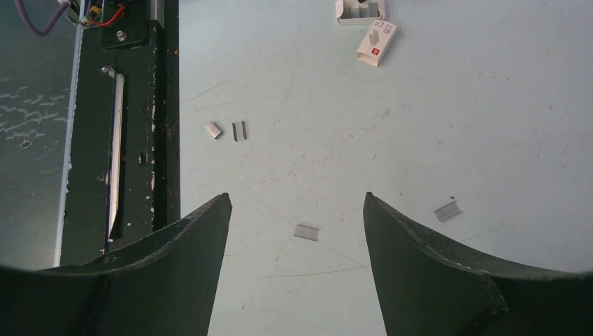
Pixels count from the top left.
What does the small white labelled box at (375, 43) measure lengthwise (metres)? Round it.

Around 0.06m.

In this image, is the small white labelled box at (375, 43) narrower than 0.01m?

No.

